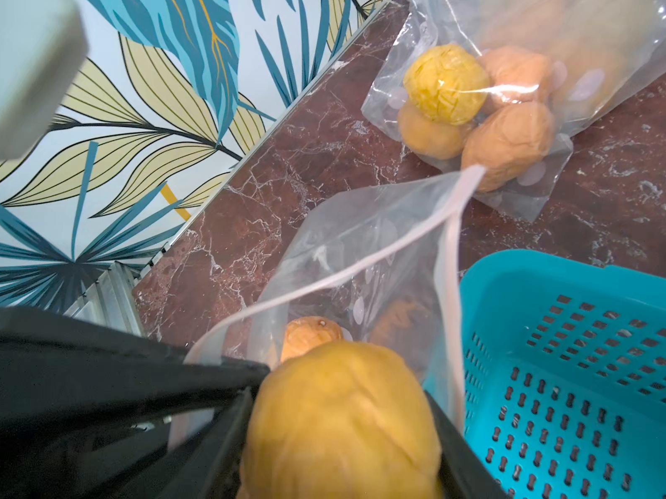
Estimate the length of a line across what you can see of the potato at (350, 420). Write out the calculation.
Actual span ≈ 4.8 cm
Opposite edges: (250, 420), (432, 420)
Span in pixels = 432 - 250 = 182 px
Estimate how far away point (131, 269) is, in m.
0.527
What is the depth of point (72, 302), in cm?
49.7
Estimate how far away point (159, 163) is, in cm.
46.7
